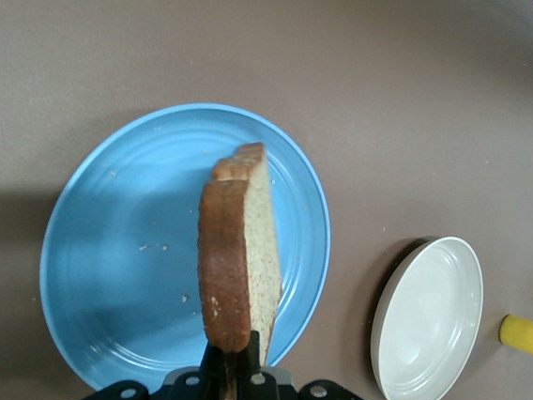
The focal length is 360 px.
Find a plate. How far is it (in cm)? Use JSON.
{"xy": [427, 317], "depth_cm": 43.2}
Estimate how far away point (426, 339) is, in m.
0.437
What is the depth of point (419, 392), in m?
0.424
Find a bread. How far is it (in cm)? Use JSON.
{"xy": [239, 266], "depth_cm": 12.8}
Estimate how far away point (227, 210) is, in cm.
13.3
